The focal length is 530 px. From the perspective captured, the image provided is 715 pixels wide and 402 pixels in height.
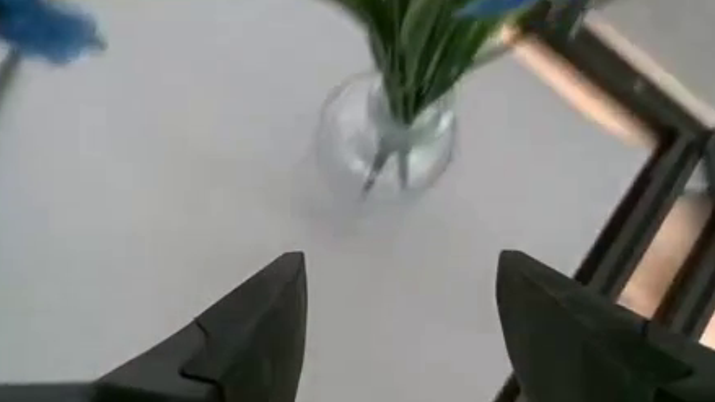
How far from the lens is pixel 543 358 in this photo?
0.279ft

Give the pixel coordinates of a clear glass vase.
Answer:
(388, 135)

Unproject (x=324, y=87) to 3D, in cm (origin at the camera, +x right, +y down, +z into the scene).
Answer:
(-2.0, -7.0, 32.3)

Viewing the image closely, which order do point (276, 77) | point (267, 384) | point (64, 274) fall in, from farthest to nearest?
1. point (276, 77)
2. point (64, 274)
3. point (267, 384)

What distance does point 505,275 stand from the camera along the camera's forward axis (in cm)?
10.0

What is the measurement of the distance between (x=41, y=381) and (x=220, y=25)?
22.1cm

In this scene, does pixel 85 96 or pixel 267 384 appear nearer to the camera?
pixel 267 384

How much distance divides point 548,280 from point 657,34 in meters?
1.37

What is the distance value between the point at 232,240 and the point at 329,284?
60 mm

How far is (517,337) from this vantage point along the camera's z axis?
0.312 feet

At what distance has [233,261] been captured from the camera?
294mm

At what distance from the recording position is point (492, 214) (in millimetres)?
321

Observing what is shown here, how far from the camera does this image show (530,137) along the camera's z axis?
33.6cm

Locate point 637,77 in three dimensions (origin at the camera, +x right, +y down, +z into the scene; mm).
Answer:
(182, -81, 339)

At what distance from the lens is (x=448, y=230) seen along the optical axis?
315mm

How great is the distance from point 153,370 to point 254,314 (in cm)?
1.7

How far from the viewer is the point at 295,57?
0.32 m

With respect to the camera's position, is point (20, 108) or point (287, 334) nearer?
point (287, 334)
